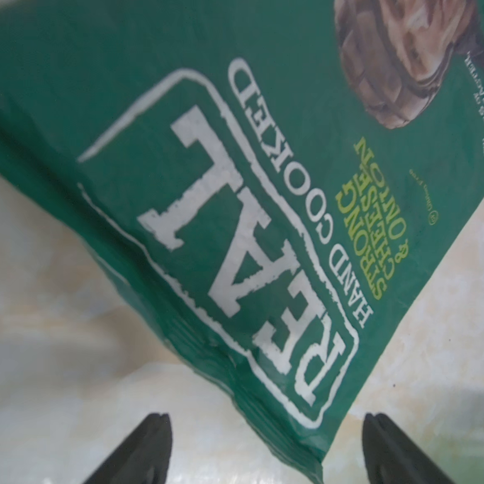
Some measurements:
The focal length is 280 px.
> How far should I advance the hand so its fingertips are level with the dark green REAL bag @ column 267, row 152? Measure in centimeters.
5.0
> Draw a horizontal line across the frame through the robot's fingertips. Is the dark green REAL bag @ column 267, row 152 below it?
no
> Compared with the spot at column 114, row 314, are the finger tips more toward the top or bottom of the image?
bottom
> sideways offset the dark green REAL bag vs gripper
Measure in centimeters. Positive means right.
0.4
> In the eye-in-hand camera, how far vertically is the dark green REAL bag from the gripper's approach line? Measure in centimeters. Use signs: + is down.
-7.5
